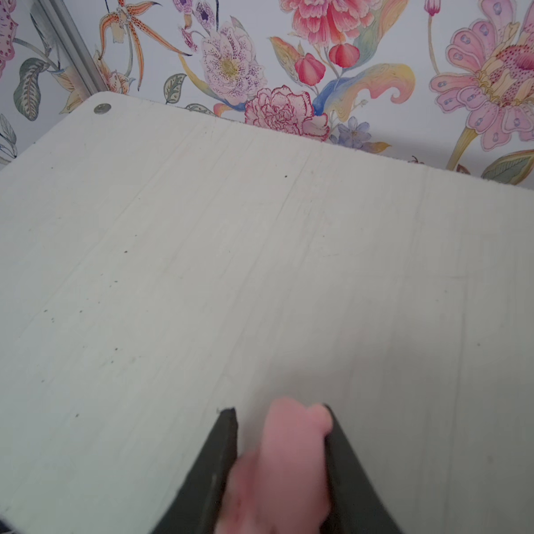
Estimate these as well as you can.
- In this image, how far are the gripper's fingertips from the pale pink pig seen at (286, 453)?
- The distance separating the pale pink pig seen at (286, 453) from the fingertips is 1.7 centimetres.
